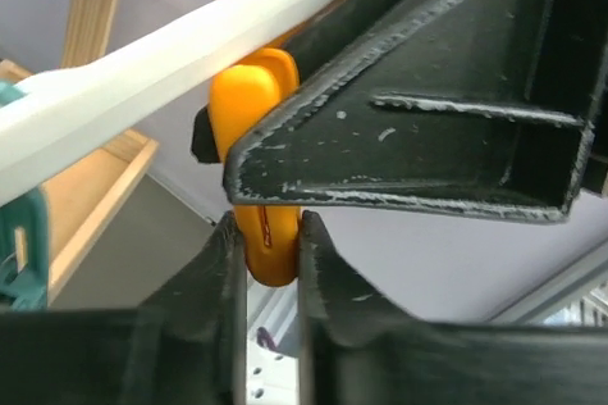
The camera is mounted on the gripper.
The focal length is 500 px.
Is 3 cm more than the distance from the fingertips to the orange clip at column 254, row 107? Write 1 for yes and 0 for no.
0
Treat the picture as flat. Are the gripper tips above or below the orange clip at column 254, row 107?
below
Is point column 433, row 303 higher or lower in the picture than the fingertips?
lower
